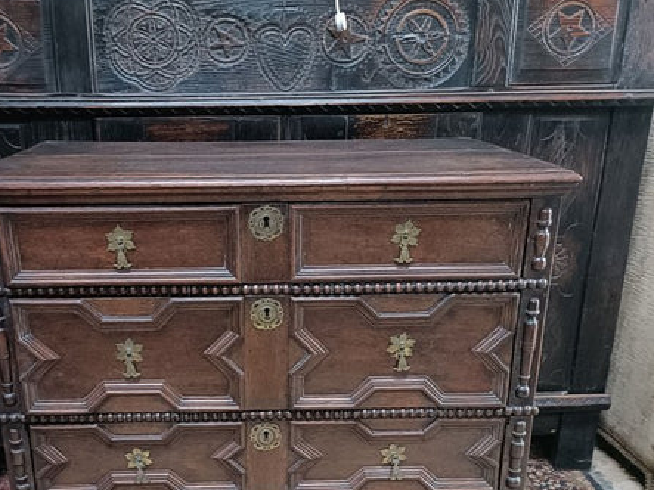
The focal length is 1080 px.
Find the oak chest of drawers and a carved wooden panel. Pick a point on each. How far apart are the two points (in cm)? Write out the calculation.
Oak chest of drawers: pixel (266, 382), depth ≈ 185.5 cm
Carved wooden panel: pixel (281, 39), depth ≈ 228.9 cm
Offset in the image plane ≈ 72.1 cm
Depth offset = 228.9 − 185.5 = 43.4 cm
Straight-line distance = √(offset in the image plane² + depth offset²) = √(72.1² + 43.4²) = 84.2 cm
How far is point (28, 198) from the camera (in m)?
1.753
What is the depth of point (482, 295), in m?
1.823
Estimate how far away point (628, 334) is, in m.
2.688
